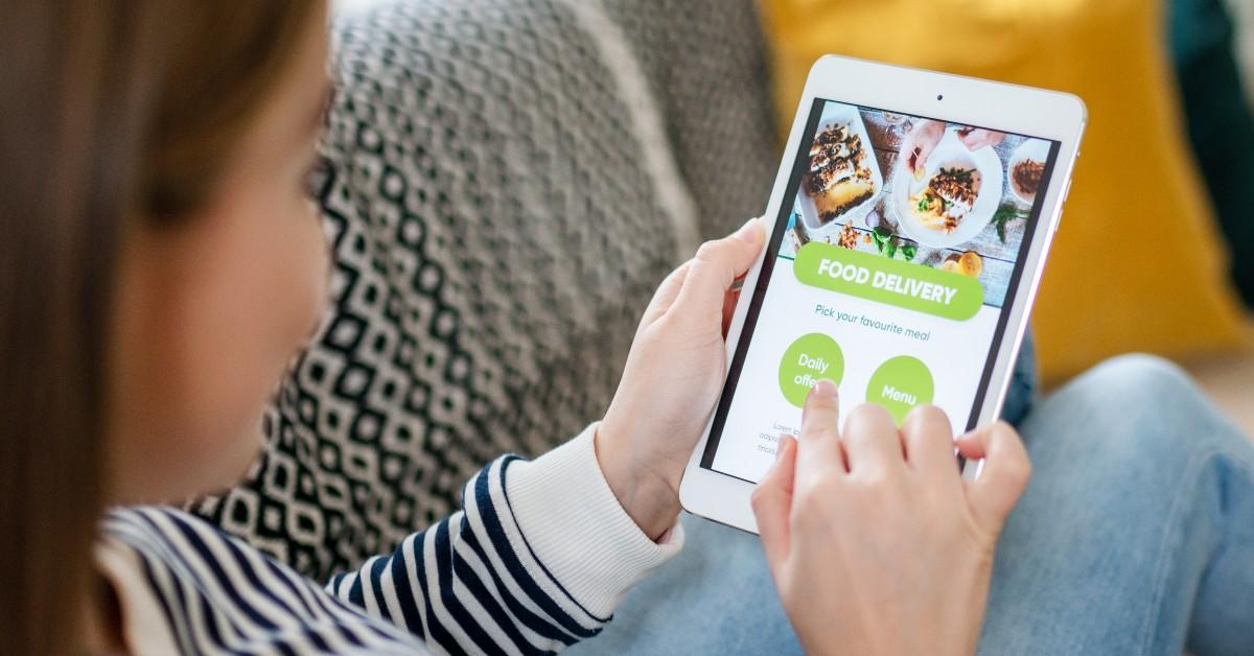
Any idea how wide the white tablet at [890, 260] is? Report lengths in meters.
0.112 m
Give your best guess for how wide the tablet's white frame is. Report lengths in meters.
0.112 m
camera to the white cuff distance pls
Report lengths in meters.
0.577 m
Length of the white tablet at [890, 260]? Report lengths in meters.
0.203 m
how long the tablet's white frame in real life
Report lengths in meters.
0.199 m
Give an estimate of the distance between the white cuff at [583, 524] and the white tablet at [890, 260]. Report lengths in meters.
0.155 m
